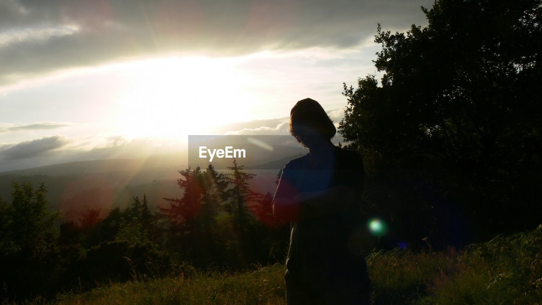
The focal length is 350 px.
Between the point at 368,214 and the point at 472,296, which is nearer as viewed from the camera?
the point at 472,296

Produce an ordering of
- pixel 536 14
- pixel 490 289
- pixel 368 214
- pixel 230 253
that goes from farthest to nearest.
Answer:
1. pixel 230 253
2. pixel 368 214
3. pixel 536 14
4. pixel 490 289

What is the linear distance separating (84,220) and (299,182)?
2947 inches

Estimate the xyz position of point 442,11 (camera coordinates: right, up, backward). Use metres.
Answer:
(8.08, 6.63, -16.48)

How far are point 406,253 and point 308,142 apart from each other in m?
7.06

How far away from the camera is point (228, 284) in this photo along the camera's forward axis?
6.78 metres

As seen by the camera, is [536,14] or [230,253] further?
[230,253]

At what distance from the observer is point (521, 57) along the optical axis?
14.8 metres

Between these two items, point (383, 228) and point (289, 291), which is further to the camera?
point (383, 228)

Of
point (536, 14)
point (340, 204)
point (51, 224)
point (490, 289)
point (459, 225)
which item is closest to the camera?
point (340, 204)

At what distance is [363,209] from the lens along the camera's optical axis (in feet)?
72.0

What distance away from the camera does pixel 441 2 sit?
1668cm

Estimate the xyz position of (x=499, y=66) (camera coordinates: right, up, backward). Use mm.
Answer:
(9889, 3700, -15188)

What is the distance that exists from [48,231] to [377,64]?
174 feet

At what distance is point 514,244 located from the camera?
593 cm

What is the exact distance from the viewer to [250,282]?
22.0 feet

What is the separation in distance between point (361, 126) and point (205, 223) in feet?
98.5

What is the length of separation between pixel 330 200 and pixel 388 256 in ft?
23.9

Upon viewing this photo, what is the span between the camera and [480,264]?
5.97 meters

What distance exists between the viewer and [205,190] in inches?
1780

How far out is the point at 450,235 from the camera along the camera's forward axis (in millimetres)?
18853

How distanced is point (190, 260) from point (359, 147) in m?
24.3

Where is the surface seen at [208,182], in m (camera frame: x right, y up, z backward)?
(-8.27, -4.00, -46.16)
